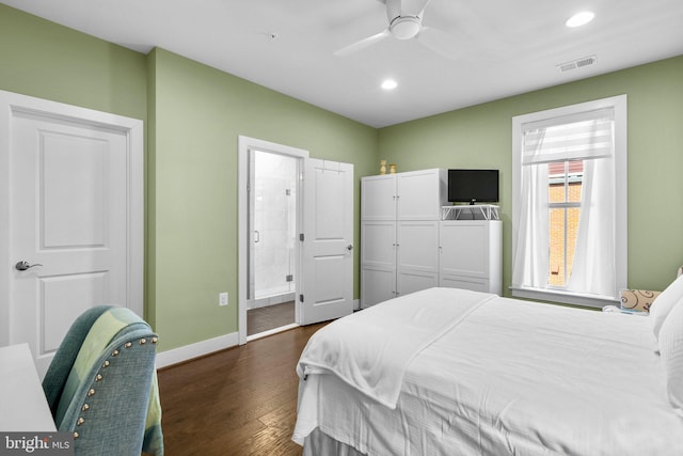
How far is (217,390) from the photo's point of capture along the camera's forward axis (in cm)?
249

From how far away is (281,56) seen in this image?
9.87ft

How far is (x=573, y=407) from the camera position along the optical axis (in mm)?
1024

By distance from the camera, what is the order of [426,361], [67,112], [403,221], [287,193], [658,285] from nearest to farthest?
[426,361] → [67,112] → [658,285] → [403,221] → [287,193]

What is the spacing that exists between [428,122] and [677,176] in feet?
8.64

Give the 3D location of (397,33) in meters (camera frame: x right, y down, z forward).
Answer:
(0.38, -1.30, 2.23)

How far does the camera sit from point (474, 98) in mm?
3969

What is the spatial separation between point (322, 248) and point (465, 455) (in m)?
3.21

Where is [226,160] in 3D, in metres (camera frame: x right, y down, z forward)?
(-1.15, -0.68, 3.35)

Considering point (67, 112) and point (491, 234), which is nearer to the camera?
point (67, 112)

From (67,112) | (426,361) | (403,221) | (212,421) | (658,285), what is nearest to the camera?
(426,361)

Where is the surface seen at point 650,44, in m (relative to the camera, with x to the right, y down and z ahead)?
(2.54, -1.51, 2.74)

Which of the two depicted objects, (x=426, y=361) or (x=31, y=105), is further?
(x=31, y=105)

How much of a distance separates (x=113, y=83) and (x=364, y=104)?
2.64 meters

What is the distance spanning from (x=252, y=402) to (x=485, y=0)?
10.4 ft

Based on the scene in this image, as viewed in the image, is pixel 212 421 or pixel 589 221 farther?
pixel 589 221

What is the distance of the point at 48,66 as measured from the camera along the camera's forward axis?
2471mm

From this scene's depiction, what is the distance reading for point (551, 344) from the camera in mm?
1526

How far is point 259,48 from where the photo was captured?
9.46 feet

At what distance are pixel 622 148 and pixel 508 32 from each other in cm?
166

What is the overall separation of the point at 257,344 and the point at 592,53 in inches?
163

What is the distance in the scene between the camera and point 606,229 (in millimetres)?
3275

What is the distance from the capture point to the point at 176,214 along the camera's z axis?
2986mm
